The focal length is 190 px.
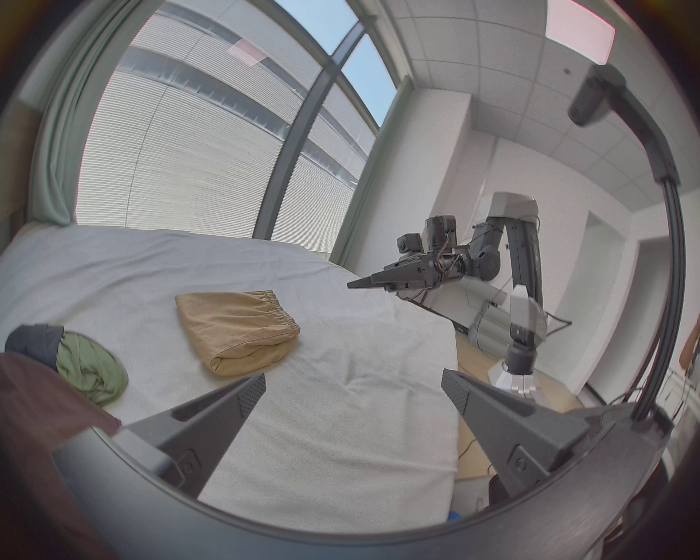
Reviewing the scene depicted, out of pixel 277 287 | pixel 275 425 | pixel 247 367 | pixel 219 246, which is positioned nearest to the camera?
pixel 275 425

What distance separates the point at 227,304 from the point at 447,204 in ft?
9.48

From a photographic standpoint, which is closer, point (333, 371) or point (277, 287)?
point (333, 371)

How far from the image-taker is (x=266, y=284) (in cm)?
67.7

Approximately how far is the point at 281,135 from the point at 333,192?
0.79 m

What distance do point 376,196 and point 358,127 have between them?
83.4 centimetres

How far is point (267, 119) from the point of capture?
1.06 m

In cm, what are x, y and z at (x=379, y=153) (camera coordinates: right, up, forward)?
(34.5, 148.9, 194.3)

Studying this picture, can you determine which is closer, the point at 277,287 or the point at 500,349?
the point at 277,287

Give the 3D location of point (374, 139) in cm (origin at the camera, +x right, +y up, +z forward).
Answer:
(30.8, 177.9, 203.4)

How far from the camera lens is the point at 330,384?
35.9cm

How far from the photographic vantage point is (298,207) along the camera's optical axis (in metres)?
1.62

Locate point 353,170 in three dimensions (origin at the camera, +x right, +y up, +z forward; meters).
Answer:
(0.045, 1.253, 1.975)

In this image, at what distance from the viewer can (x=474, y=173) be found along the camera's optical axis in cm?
222.7

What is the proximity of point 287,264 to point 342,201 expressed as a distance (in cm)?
134.8

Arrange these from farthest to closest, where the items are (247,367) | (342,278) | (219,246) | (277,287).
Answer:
(342,278)
(219,246)
(277,287)
(247,367)

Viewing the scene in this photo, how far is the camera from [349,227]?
7.116 feet

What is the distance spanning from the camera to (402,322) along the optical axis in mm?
817

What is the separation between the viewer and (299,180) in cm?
148.7

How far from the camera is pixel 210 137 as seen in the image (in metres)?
0.82

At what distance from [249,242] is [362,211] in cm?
146.2

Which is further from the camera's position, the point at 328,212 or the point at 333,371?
the point at 328,212

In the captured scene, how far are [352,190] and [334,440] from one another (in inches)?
90.30
